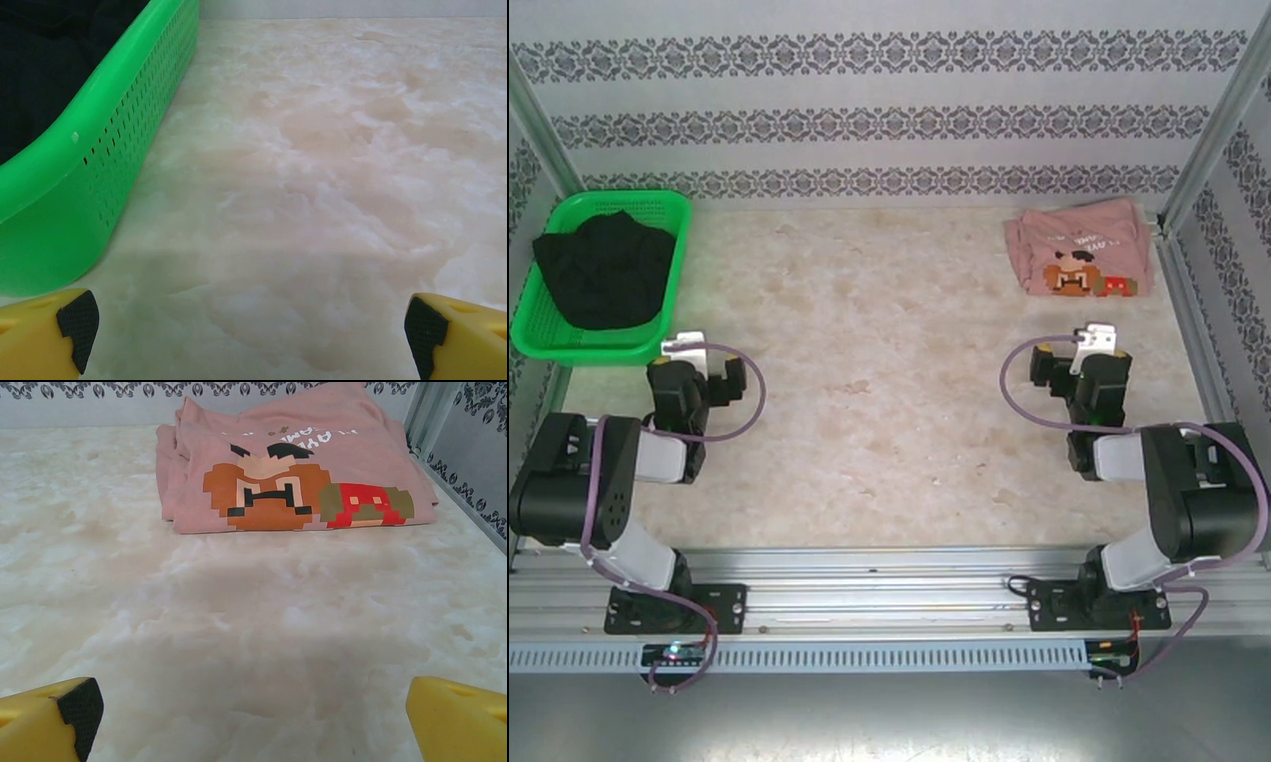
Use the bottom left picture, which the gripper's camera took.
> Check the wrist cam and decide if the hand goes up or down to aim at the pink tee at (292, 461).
up
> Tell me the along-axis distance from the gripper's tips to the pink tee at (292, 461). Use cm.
roughly 21.9 centimetres
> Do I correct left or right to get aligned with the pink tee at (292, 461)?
right
